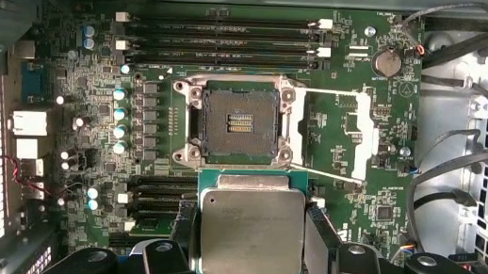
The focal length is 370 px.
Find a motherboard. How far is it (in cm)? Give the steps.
Pixel: (167, 91)
Edges: (59, 125), (417, 129)
Span in the image = √((417 − 59)² + (129 − 125)²) = 358 px
Real span ≈ 28.4 cm
Distance = focal length × real span ÷ span in the image = 370 × 28.4 ÷ 358 = 29.4 cm
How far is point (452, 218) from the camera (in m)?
0.324
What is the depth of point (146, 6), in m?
0.284
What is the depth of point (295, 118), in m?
0.285
